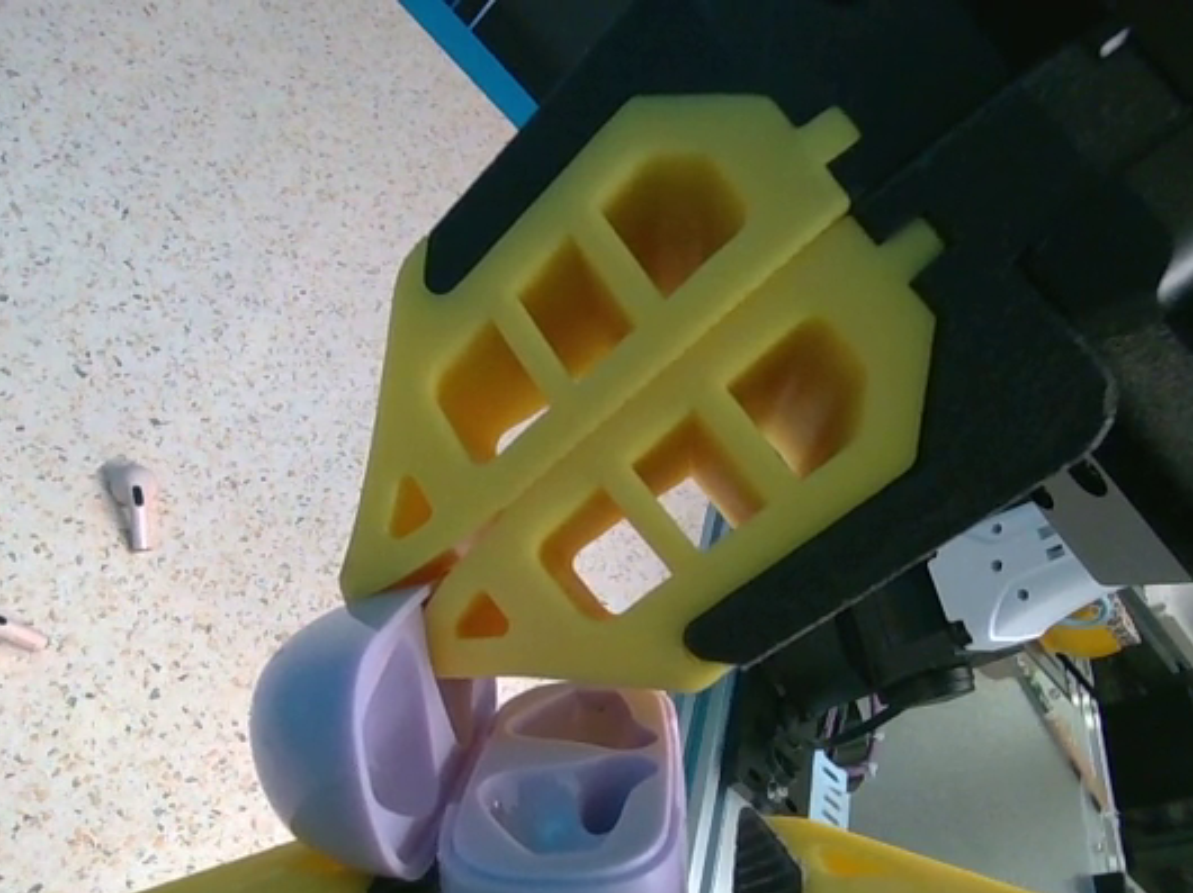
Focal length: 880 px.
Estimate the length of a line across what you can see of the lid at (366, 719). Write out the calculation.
Actual span ≈ 2.6 cm
Edge pixels: (313, 846), (423, 587)
Span in pixels = √((423 - 313)² + (846 - 587)²) = 281 px
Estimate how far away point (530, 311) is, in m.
0.082
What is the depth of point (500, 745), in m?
0.089
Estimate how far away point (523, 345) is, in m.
0.081
